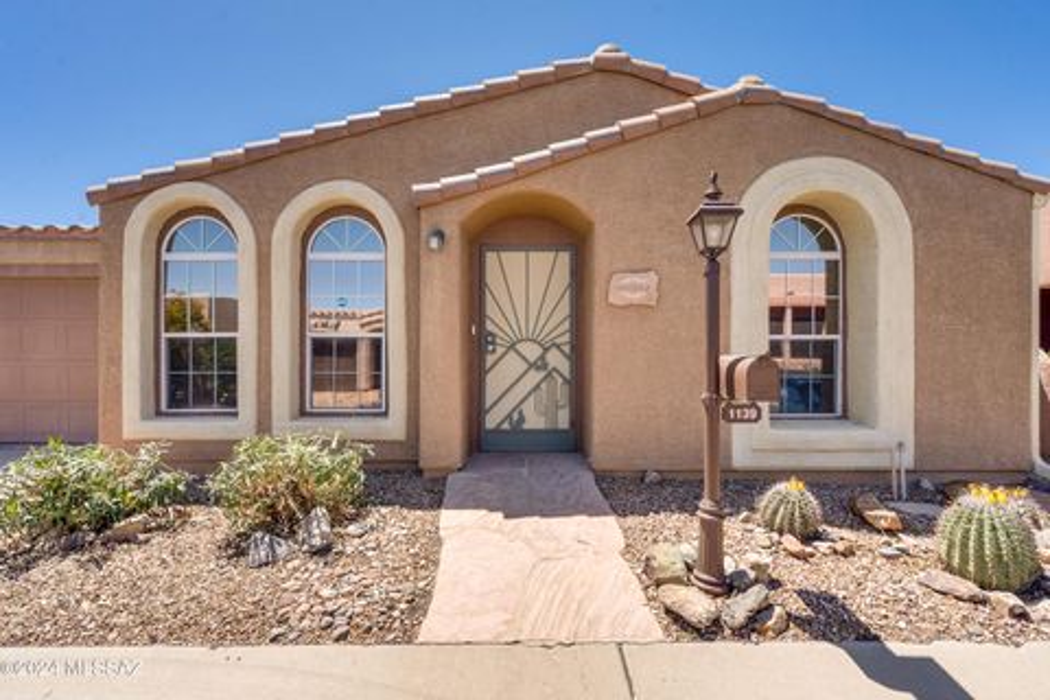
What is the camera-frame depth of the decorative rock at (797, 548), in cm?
435.0
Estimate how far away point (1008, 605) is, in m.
3.635
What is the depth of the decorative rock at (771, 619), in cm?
349.8
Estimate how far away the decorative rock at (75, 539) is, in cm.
462.5
